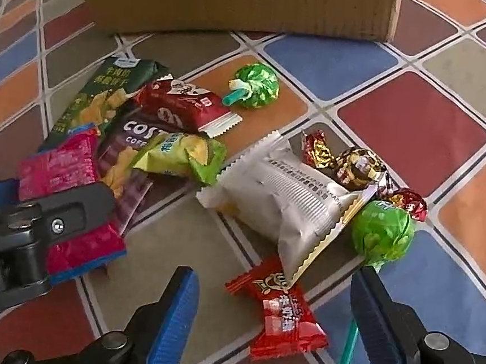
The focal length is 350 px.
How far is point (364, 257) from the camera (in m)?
0.130
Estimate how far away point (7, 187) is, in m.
0.149
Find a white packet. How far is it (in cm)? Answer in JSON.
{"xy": [268, 189], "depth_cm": 13.1}
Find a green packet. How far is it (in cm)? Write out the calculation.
Pixel: (173, 154)
Edge pixels: (142, 147), (222, 163)
Size in the image = √((222 − 142)² + (163 − 147)²) = 82 px
Physical size ≈ 3.8 cm
Distance from the camera = focal length × physical size ÷ size in the image = 350 × 3.8 ÷ 82 = 16.2 cm
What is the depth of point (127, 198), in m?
0.156
